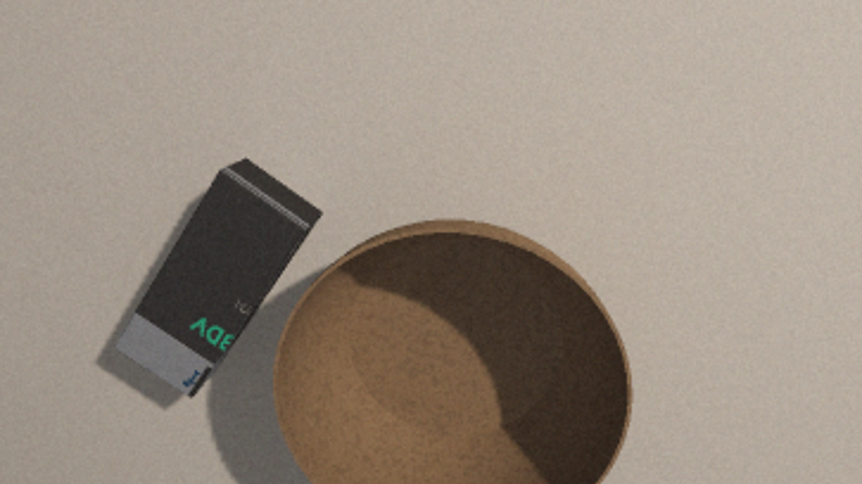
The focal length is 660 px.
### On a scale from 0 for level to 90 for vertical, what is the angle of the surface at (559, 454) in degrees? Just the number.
72

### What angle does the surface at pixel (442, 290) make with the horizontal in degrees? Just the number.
0

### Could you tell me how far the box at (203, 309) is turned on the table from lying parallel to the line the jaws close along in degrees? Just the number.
55

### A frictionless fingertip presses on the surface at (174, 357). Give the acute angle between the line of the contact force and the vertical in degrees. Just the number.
0

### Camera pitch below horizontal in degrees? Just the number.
74

